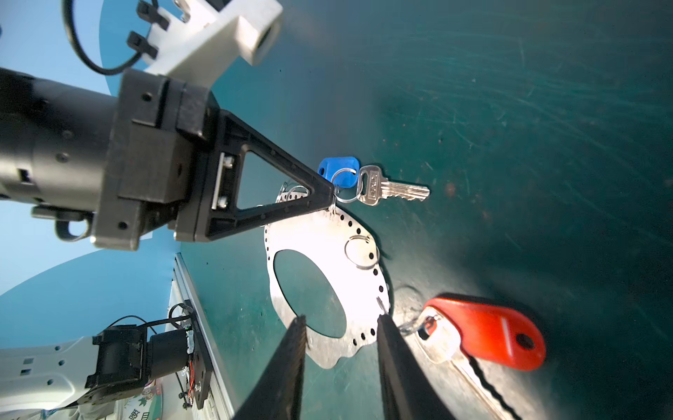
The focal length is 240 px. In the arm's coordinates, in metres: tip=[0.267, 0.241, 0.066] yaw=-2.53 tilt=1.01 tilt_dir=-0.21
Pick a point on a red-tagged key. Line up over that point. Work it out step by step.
Red-tagged key: at (473, 327)
Spot straight below the gripper: (411, 302)
Gap right in the image: about 0.032 m
Gap up in the image: about -0.005 m
Image right, in the arm's axes = (cos(yaw), sin(yaw)) = (cos(-2.53), sin(-2.53)) = (-0.819, -0.574)
Image up, in the arm's axes = (-sin(yaw), cos(yaw)) = (0.574, -0.819)
Move = gap right * image right + gap up * image up = 0.032 * (-0.819, -0.574) + (-0.005) * (0.574, -0.819) = (-0.029, -0.014) m
Goal = tip + move = (0.267, 0.241) + (-0.029, -0.014) = (0.238, 0.227) m
Length of the move = sqrt((-0.029)^2 + (-0.014)^2) = 0.032 m
Lined up already (within 0.02 m)? 0.032 >= 0.02, so no
